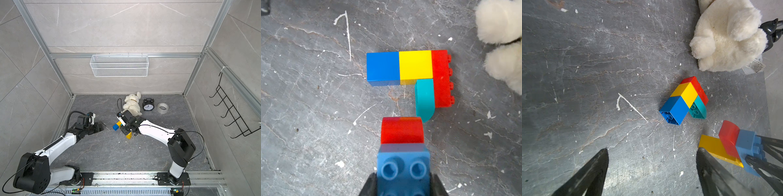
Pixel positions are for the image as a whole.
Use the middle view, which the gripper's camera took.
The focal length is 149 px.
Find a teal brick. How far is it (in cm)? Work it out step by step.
Pixel: (424, 98)
Edge pixels: (423, 79), (426, 121)
Span in the image = sqrt((426 - 423)^2 + (121 - 79)^2) = 42 px
True span ≈ 4.5 cm
Distance from the camera = focal length * true span / span in the image = 149 * 4.5 / 42 = 16.0 cm
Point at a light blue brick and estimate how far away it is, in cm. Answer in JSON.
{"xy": [404, 170], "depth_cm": 8.1}
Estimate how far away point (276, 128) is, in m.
0.193
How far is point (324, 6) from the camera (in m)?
0.210
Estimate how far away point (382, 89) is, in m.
0.200
